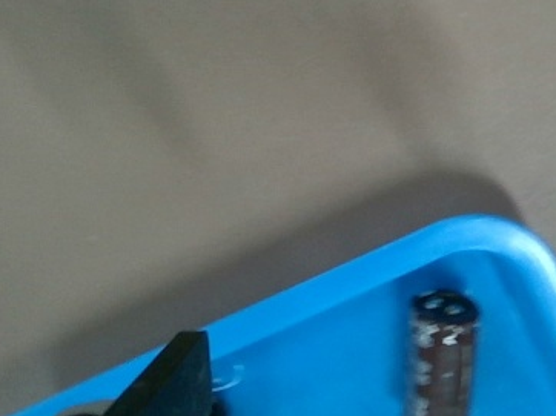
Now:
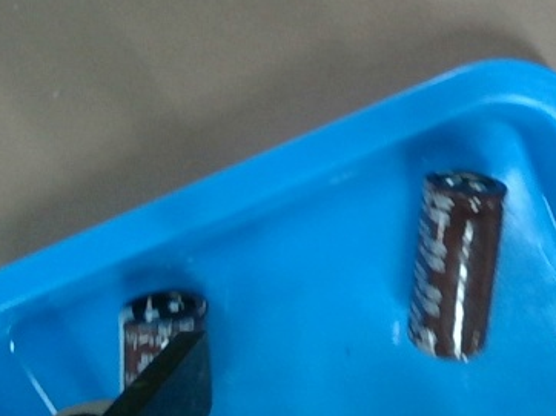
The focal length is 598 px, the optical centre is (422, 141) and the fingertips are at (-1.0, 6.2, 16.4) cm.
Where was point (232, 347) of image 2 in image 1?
out of view
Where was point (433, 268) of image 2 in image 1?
[419, 382]
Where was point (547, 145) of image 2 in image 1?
[518, 275]
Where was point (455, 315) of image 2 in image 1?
out of view
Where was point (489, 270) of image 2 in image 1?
[468, 381]
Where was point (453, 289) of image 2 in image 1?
[438, 398]
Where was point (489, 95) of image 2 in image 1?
[466, 243]
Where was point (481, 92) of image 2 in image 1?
[460, 240]
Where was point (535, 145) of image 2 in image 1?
[507, 275]
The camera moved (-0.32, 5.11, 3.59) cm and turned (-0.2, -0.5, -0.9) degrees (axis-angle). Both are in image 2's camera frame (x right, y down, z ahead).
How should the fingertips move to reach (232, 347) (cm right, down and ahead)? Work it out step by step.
Match in image 1: out of view, so can't triangulate
Depth by eye ~ 23.2 cm
Right of the camera = (x - centre x) * depth / focal length = (232 - 422) * 23.2 / 598 = -7.4 cm
Down from the camera = (y - centre y) * depth / focal length = (347 - 141) * 23.2 / 598 = 8.0 cm
From the fingertips = (right, down, depth) - fingertips = (-7.4, 8.0, 23.2) - (-1.0, 6.2, 16.4) = (-6.4, 1.8, 6.8) cm
Would closing now pinch that exact spot? no
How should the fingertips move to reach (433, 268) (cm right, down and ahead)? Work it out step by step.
Match in image 1: (419, 382)
Lens distortion: small
With the camera's turn undone = (419, 382) rotated by (0.2, 0.5, 0.9) degrees = (420, 380)
Shift in y = 380 - 268 = 112 px
Pixels from centre = 380 - 141 = 239 px
Depth = (focal length * move down - pixels from centre * move ahead) / shift = (598 * 5.11 - 239 * 3.59) / 112 = (3055.78 - 858.01) / 112 = 2197.77 / 112 = 19.6 cm
Right of the camera = (x - centre x) * depth / focal length = (433 - 422) * 19.6 / 598 = 0.4 cm
Down from the camera = (y - centre y) * depth / focal length = (268 - 141) * 19.6 / 598 = 4.2 cm
From the fingertips = (right, down, depth) - fingertips = (0.4, 4.2, 19.6) - (-1.0, 6.2, 16.4) = (1.4, -2.0, 3.2) cm
Would closing now pinch that exact spot? no
